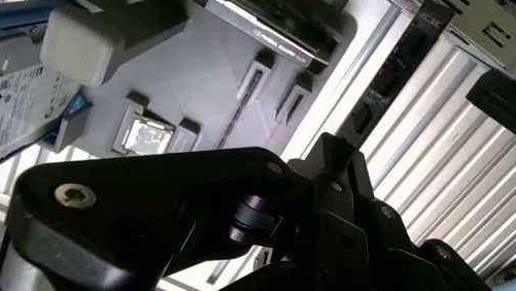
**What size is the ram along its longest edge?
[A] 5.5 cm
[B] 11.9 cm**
A

